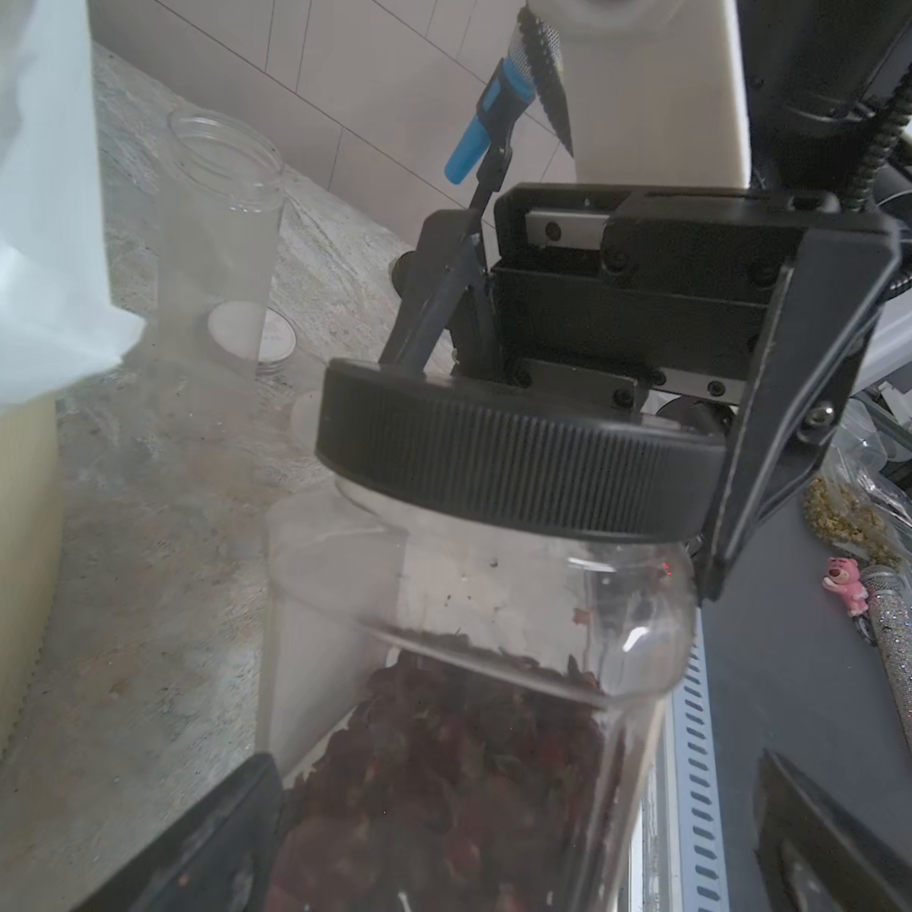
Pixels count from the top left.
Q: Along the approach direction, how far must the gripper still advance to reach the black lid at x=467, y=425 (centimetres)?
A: 1.0
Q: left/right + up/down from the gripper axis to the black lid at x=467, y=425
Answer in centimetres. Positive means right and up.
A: -0.8, 6.0
